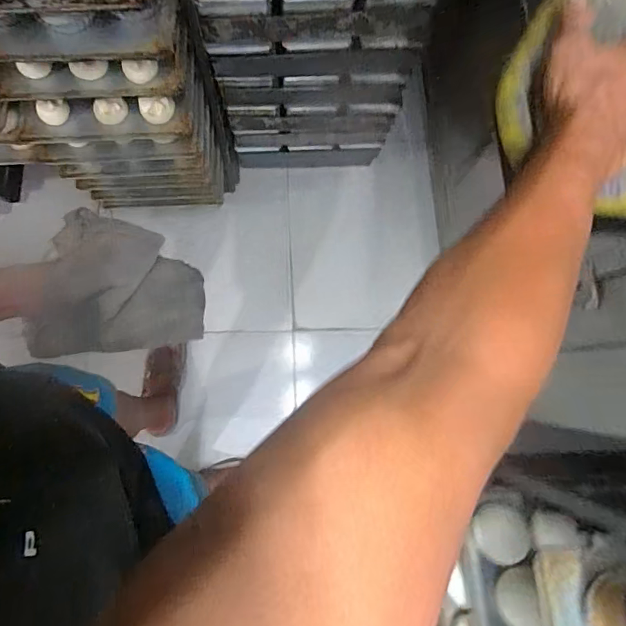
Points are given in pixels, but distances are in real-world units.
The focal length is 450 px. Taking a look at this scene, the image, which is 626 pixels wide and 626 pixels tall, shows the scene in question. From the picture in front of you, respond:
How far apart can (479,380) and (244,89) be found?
0.89 metres

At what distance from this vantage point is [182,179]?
97.0cm

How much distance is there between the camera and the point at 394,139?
4.332 feet

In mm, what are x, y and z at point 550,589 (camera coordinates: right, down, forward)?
(272, 316, 613)

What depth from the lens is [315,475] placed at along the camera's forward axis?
15.5 cm

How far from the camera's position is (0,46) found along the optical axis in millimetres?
587

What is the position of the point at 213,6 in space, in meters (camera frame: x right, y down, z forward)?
(-0.167, -0.511, 0.669)

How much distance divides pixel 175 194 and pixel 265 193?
0.38 meters

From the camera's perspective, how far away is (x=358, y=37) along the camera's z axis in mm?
772

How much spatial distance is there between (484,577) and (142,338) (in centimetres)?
74.6

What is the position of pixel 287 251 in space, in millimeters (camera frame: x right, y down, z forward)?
(-89, -205, 1390)

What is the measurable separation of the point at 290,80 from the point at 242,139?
0.27 metres

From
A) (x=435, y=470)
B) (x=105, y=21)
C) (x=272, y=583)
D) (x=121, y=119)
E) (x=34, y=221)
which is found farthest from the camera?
(x=34, y=221)

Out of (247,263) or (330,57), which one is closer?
(330,57)

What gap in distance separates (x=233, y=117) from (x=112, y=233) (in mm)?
663

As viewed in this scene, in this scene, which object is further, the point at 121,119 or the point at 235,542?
the point at 121,119

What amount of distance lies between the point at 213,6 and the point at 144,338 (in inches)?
21.76

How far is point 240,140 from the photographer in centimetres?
111.9

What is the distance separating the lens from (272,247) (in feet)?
4.57

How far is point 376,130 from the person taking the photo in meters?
1.09

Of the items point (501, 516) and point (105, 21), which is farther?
point (501, 516)

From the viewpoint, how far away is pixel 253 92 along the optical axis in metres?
0.92

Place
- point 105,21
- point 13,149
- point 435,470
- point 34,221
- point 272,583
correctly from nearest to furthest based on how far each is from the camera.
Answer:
point 272,583 → point 435,470 → point 105,21 → point 13,149 → point 34,221
